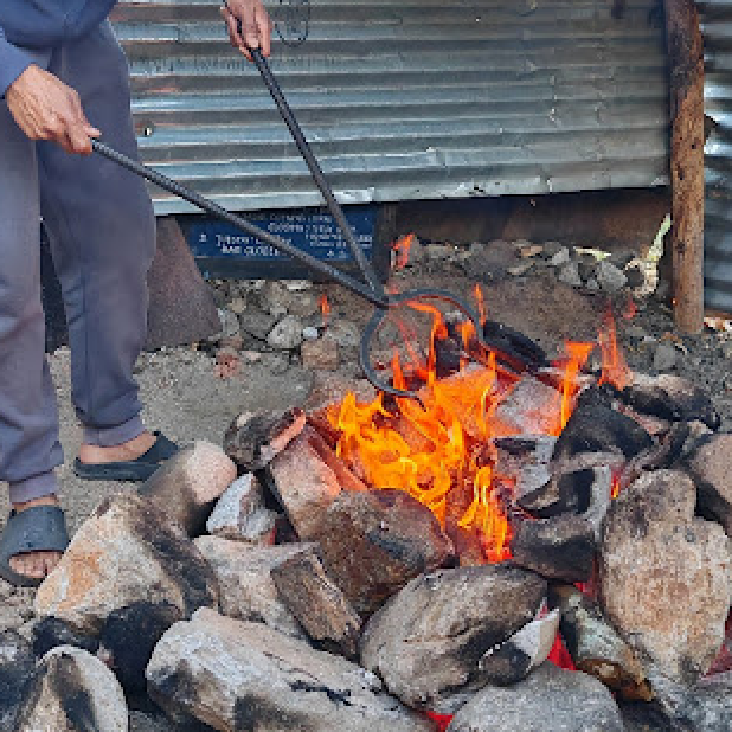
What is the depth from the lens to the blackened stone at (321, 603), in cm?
256.8
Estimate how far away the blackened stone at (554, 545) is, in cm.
247.3
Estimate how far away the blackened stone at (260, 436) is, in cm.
308.0
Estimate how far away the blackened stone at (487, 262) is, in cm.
557.0
